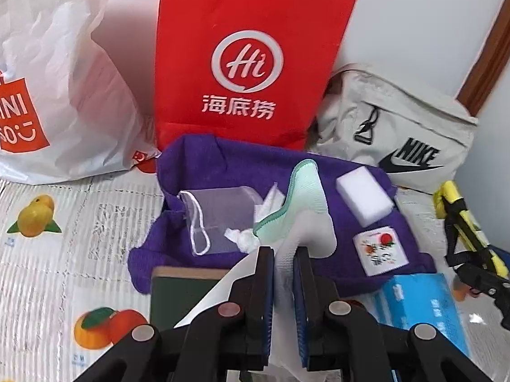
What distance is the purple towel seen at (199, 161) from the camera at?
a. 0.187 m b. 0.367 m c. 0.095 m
b.
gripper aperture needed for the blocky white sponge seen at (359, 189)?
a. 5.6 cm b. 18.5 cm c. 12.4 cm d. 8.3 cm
a.
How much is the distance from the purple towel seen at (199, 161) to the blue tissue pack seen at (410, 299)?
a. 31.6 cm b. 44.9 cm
a.
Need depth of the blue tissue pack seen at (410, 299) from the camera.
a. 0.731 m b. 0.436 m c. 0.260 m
c.
